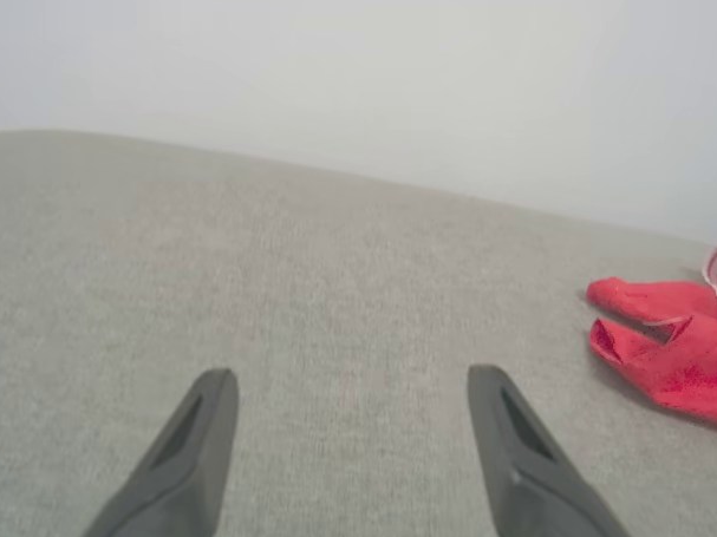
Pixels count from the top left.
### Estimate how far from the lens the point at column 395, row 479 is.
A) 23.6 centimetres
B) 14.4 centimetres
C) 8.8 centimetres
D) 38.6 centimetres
A) 23.6 centimetres

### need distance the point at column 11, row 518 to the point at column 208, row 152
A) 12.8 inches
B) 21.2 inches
A) 12.8 inches

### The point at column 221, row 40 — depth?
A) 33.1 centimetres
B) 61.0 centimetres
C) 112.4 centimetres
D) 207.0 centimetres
B) 61.0 centimetres

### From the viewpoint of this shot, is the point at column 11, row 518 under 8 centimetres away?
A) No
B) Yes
A) No

